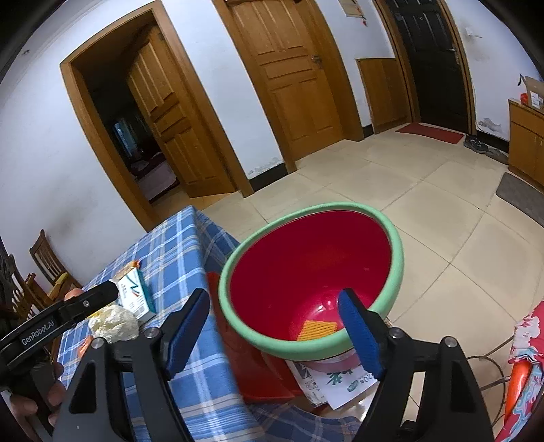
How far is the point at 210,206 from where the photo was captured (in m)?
1.927

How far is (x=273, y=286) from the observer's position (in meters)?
0.389

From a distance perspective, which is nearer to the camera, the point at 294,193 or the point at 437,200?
the point at 437,200

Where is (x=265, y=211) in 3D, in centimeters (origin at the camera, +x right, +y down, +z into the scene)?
(-5.2, -17.8, 148.2)

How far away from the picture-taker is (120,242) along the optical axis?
1486mm

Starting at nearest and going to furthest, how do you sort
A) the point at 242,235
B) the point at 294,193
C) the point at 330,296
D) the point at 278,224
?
the point at 278,224 → the point at 330,296 → the point at 242,235 → the point at 294,193

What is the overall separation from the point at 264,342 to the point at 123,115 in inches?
162.13

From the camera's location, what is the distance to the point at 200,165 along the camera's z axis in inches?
74.51

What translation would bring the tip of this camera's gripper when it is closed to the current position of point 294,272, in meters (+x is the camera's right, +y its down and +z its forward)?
(0.042, 0.034, 0.279)

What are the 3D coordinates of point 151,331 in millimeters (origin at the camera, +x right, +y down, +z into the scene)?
(-51, 40, 71)

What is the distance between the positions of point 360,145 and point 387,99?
78.0 centimetres

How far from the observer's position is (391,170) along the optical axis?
1.302 metres

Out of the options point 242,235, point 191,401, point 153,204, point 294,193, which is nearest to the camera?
point 191,401

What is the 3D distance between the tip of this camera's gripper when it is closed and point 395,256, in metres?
0.147

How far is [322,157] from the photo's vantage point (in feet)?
6.088

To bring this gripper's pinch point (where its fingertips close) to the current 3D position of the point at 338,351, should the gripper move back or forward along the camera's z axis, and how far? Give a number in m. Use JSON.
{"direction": "forward", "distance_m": 0.046}

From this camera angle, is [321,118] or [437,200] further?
[321,118]

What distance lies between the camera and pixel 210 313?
9.20 inches

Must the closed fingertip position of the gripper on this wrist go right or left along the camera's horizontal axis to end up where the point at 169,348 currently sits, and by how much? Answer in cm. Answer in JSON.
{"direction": "left", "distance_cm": 4.2}

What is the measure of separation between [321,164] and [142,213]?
1.586 m

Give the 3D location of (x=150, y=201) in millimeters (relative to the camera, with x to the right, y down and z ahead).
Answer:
(-2079, -587, 3090)

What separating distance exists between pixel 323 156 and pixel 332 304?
1.720 metres

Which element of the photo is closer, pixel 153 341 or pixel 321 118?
pixel 153 341

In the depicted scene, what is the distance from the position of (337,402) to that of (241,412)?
265 millimetres

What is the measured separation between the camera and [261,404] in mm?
219

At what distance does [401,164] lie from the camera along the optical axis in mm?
1314

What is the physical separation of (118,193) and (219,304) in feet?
5.240
